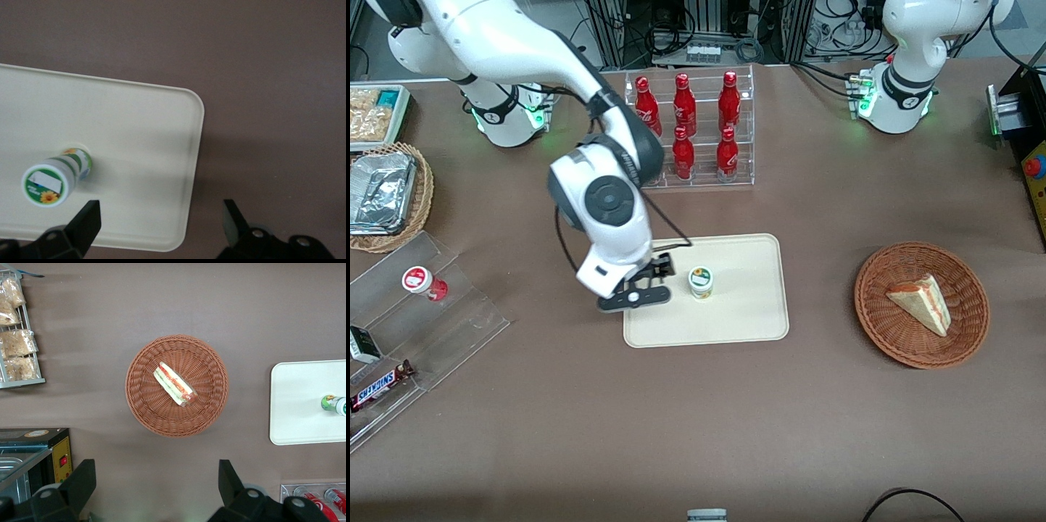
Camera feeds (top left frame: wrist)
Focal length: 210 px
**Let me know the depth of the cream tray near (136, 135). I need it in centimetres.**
32.2 centimetres from the camera.

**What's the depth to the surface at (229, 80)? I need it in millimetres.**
Looks like 315 millimetres.

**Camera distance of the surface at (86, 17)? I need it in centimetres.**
29.2 centimetres, roughly.

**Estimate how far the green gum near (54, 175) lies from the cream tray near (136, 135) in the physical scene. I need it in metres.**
Around 0.122 metres.

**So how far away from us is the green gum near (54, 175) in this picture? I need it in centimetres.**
The camera is 24.0 centimetres from the green gum near (54, 175).

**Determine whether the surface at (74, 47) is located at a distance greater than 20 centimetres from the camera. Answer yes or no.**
yes

